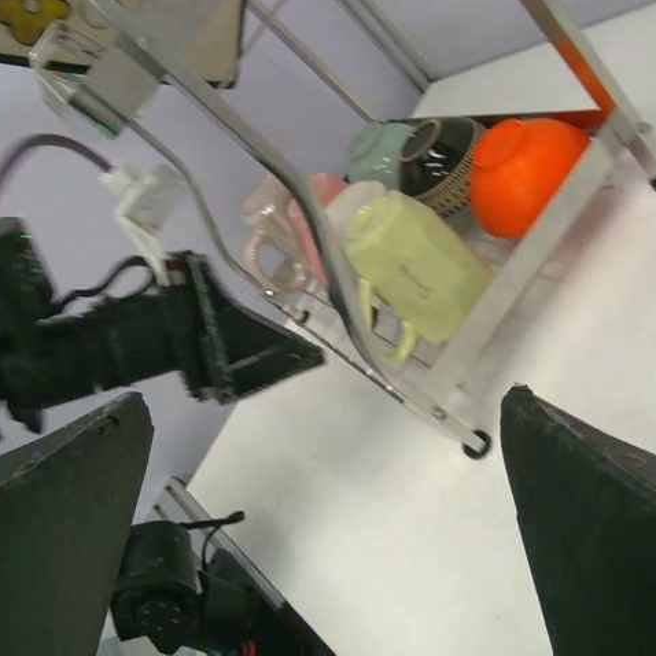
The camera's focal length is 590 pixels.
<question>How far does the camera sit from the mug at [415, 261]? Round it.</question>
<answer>0.44 metres</answer>
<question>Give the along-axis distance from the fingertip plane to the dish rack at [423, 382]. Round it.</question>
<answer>0.17 metres</answer>
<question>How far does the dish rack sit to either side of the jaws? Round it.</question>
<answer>Right by 0.07 metres</answer>
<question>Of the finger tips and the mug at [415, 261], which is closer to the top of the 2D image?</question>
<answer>The mug at [415, 261]</answer>
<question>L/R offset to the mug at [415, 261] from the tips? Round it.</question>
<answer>Right by 0.06 metres</answer>
